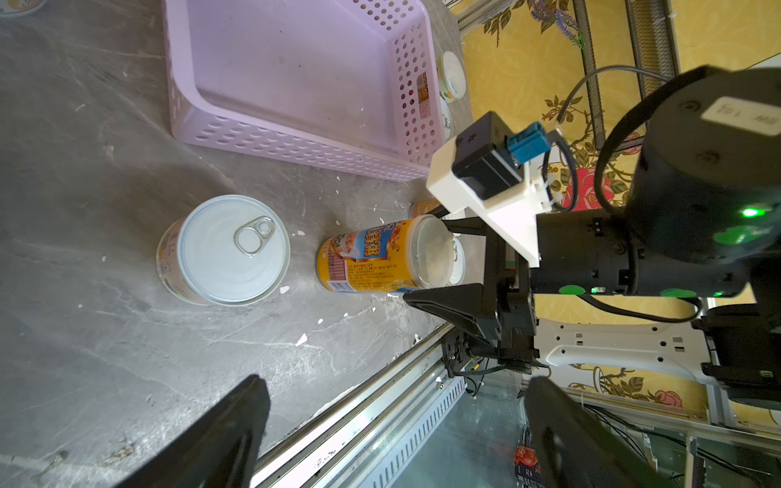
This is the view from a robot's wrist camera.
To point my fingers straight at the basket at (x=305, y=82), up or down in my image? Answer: Up, in its own frame.
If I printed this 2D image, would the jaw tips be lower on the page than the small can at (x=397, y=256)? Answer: Yes.
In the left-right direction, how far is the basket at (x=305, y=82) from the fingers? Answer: 10.5cm left or so.
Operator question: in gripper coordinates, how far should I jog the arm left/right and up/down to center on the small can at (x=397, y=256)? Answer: Move the gripper 0.5cm right and 3.6cm down.
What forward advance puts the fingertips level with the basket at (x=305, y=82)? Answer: 31.4cm along the approach axis.
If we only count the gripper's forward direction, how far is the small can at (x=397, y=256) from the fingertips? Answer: About 14.6cm, forward only.
